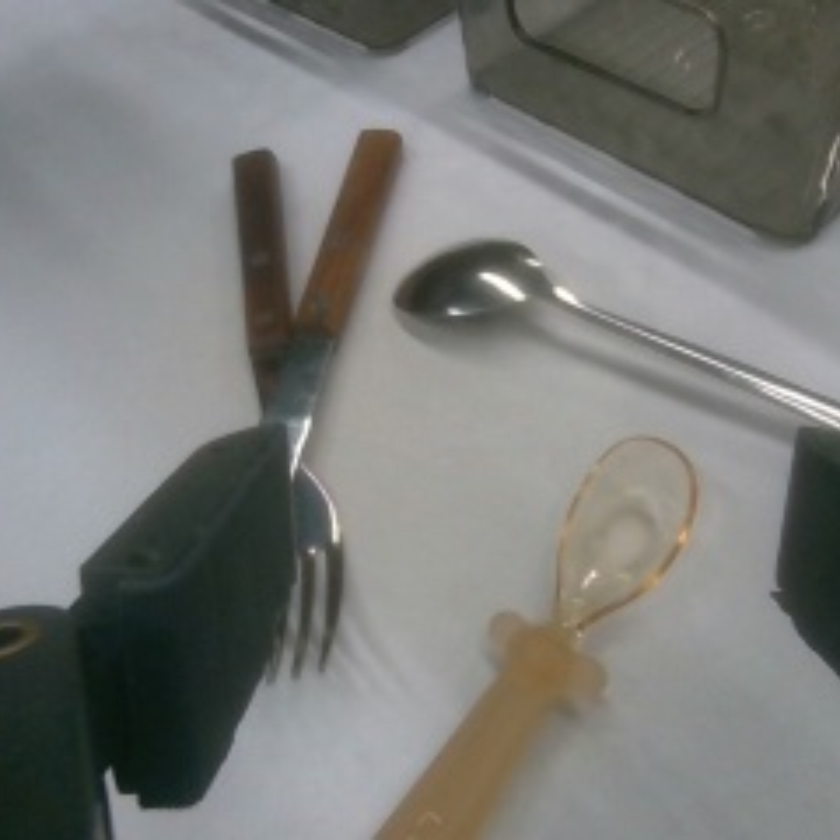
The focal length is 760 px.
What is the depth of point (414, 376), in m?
0.219
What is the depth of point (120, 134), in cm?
31.2
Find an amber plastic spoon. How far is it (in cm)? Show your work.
Pixel: (603, 540)
Endpoints: (495, 623), (598, 684)
Apparent size = √((598 − 495)² + (684 − 623)²) = 120 px
Actual size ≈ 2.6 cm
Distance = focal length × actual size ÷ apparent size = 760 × 2.6 ÷ 120 = 16.5 cm
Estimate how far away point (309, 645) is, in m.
0.177
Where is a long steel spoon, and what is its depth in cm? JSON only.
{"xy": [705, 358], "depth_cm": 20.4}
